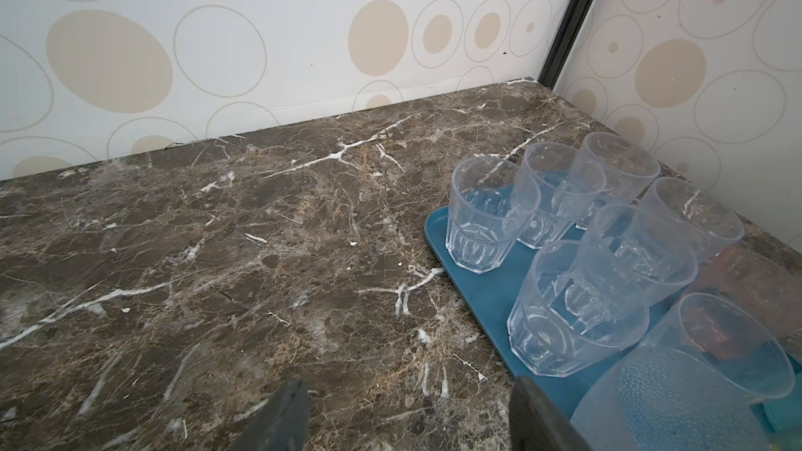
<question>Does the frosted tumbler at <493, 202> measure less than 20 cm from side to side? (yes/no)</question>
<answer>Yes.</answer>
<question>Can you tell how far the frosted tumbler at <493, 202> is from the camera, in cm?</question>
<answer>35.4 cm.</answer>
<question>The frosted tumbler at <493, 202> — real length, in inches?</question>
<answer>4.3 in.</answer>
